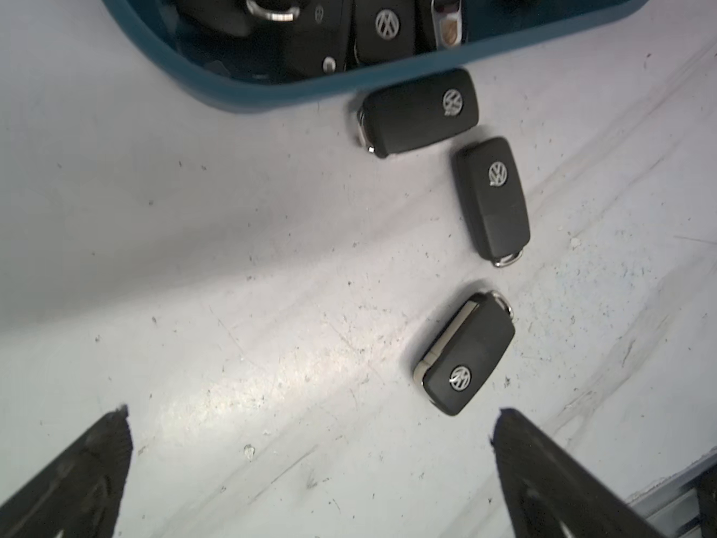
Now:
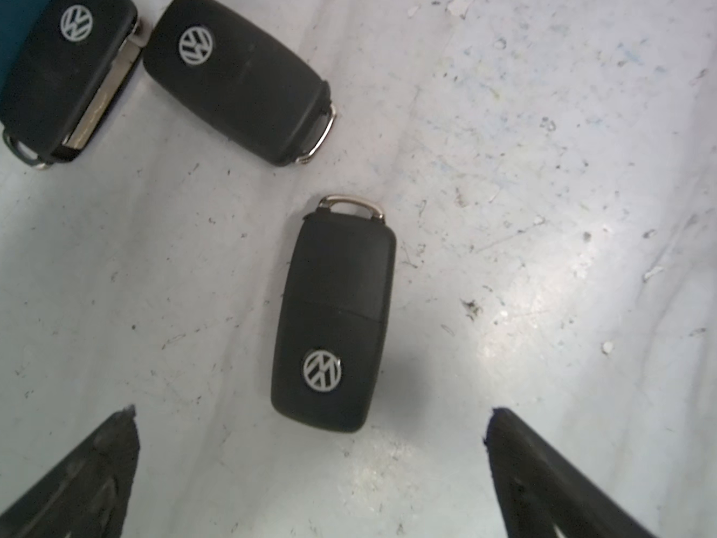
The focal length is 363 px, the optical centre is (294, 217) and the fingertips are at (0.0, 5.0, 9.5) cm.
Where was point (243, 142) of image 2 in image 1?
[468, 228]
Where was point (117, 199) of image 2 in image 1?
[385, 200]
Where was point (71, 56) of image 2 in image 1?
[438, 114]
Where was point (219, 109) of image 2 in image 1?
[473, 203]
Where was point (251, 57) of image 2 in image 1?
[515, 203]
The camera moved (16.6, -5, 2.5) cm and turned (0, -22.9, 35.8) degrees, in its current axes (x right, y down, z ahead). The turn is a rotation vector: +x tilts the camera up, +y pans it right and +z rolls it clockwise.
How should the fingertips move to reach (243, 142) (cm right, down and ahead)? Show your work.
Same point in image 1: (468, 228)
Lens distortion: small
Without the rotation = (468, 228) rotated by (0, 22.9, -35.8) degrees = (652, 38)
Shift in x = 652 - 243 = 409 px
Pixels from centre = 652 - 294 = 358 px
Depth = (focal length * move right - pixels from centre * move ahead) / shift = (363 * 16.6 - 358 * 2.5) / 409 = (6025.8 - 895) / 409 = 5130.8 / 409 = 12.5 cm
Right of the camera ~ -1.8 cm
Down from the camera ~ -2.4 cm
From the fingertips = (right, down, depth) - fingertips = (-1.8, -2.4, 12.5) - (0.0, 5.0, 9.5) = (-1.8, -7.4, 3.0) cm
If I closed now, would that point be between the fingertips? no
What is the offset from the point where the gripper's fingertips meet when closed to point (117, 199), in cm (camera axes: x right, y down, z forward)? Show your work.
Same point in image 1: (385, 200)
Lens distortion: small
Without the rotation = (385, 200) rotated by (0, 22.9, -35.8) degrees = (520, 87)
Shift in x = 520 - 117 = 403 px
Pixels from centre = 520 - 294 = 226 px
Depth = (focal length * move right - pixels from centre * move ahead) / shift = (363 * 16.6 - 226 * 2.5) / 403 = (6025.8 - 565) / 403 = 5460.8 / 403 = 13.6 cm
Right of the camera = (x - centre x) * depth / focal length = (117 - 294) * 13.6 / 363 = -6.6 cm
Down from the camera = (y - centre y) * depth / focal length = (199 - 217) * 13.6 / 363 = -0.7 cm
From the fingertips = (right, down, depth) - fingertips = (-6.6, -0.7, 13.6) - (0.0, 5.0, 9.5) = (-6.6, -5.7, 4.1) cm
If I closed now, would that point be between the fingertips? no
